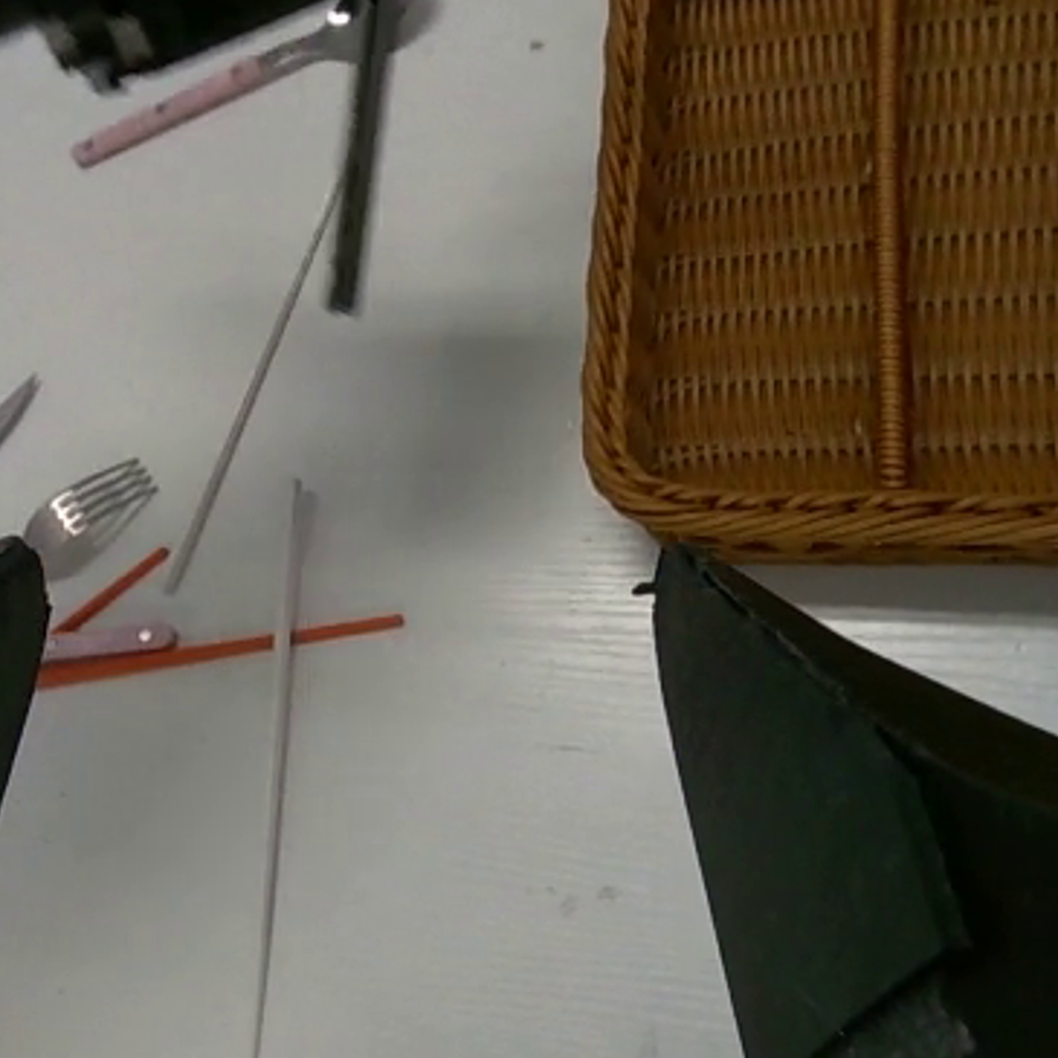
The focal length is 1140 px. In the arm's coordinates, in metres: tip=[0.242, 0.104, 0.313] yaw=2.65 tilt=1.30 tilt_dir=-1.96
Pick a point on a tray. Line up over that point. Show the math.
Tray: at (957, 273)
Going straight down, the gripper lands at: (666, 791)
Error right in the picture ≈ 0.127 m
Error up in the picture ≈ 0.186 m
Picture right, in the arm's axes = (cos(yaw), sin(yaw)) = (cos(2.65), sin(2.65)) = (-0.882, 0.472)
Picture up, in the arm's axes = (-sin(yaw), cos(yaw)) = (-0.472, -0.882)
Move = error right × picture right + error up × picture up = 0.127 × (-0.882, 0.472) + 0.186 × (-0.472, -0.882) = (-0.200, -0.104) m
Goal = tip + move = (0.242, 0.104) + (-0.200, -0.104) = (0.042, 0.000) m
Distance to move = √((-0.200)² + (-0.104)²) = 0.225 m
Lined up to begin with (within 0.02 m)? 0.225 ≥ 0.02, so no
